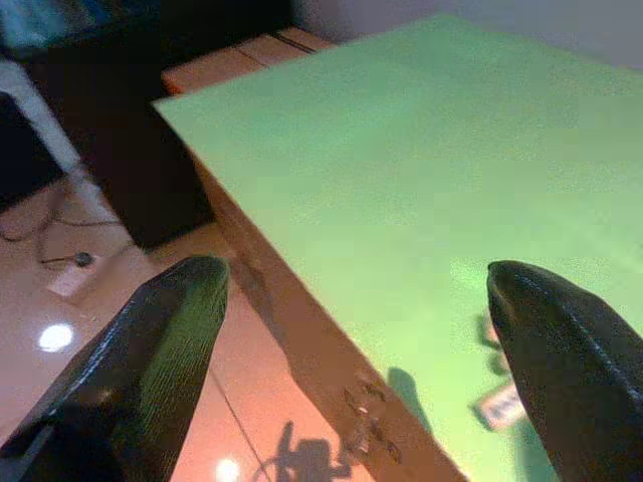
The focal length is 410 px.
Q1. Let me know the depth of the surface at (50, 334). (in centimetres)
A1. 88.4 cm

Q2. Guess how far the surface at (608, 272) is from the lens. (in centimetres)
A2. 27.2 cm

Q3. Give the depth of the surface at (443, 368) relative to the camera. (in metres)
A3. 0.234 m

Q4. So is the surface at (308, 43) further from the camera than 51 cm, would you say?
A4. yes

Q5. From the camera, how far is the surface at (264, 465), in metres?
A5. 0.715 m

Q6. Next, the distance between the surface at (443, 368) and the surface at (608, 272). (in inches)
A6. 5.4 in

